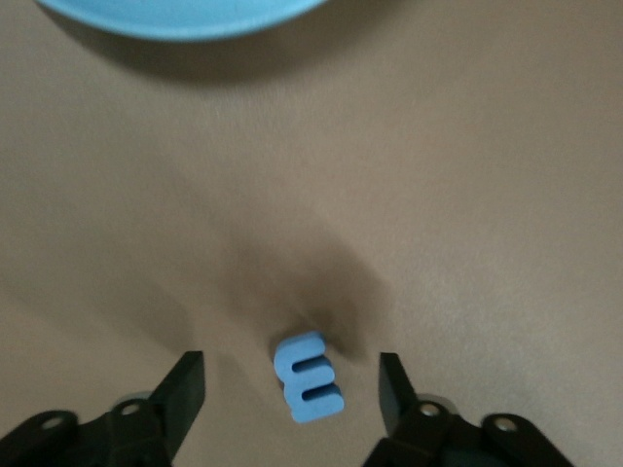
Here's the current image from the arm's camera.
In this picture, how far from the camera is the point at (582, 90) in m? 0.153 m
What's the camera's distance to the point at (446, 177) in m? 0.158 m
Now find how far the point at (206, 54) is from the point at (462, 98). In m, please. 0.106 m
How far is the point at (446, 177) to the point at (582, 90) in m? 0.065 m
What's the camera depth reading for the point at (496, 287) in m? 0.164 m
